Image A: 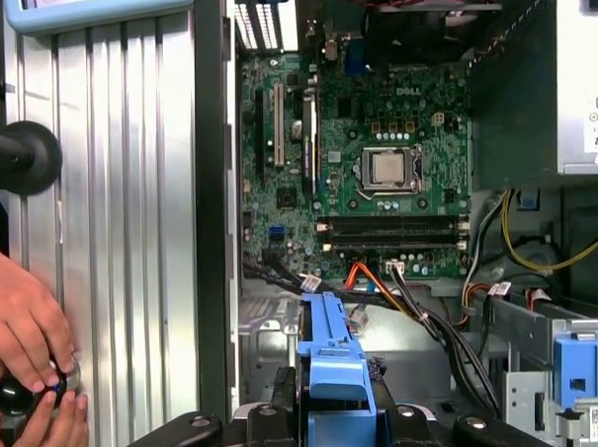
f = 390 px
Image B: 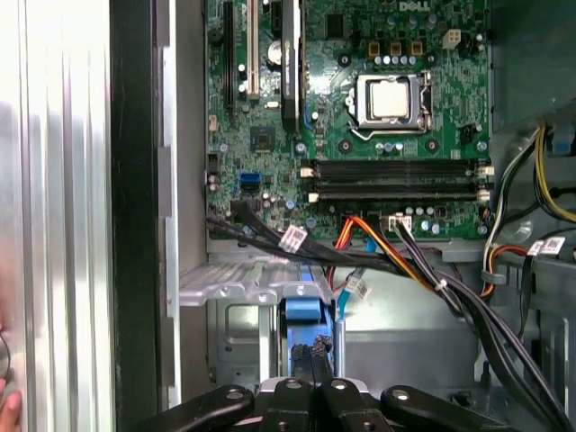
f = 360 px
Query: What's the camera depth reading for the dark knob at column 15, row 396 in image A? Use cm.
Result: 39.8 cm
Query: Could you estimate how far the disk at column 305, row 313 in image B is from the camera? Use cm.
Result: 16.6 cm
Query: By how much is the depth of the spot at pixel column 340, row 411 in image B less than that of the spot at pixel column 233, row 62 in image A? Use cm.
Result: 17.6 cm
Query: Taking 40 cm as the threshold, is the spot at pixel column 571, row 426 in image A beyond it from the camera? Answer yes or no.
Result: no
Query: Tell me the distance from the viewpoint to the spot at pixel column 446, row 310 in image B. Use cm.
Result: 32.8 cm
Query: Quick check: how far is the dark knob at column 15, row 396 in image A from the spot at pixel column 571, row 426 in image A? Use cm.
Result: 50.3 cm
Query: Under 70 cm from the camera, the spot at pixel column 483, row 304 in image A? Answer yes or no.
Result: yes
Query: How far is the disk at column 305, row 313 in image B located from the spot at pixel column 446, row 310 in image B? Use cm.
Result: 21.7 cm
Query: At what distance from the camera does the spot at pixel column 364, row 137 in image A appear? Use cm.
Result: 42.1 cm
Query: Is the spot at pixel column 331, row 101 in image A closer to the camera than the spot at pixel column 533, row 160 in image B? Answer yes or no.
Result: no
